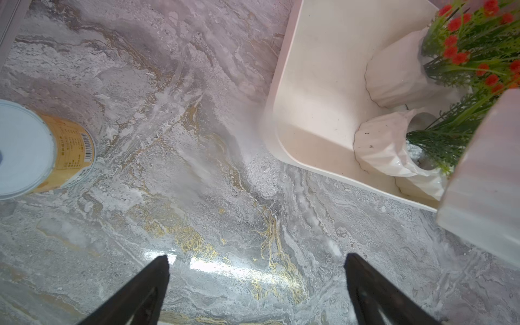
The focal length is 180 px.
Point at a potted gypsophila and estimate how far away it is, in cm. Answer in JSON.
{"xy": [468, 42], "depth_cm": 17.5}
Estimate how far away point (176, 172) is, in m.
0.233
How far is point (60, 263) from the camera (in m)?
0.200
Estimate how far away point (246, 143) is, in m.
0.257
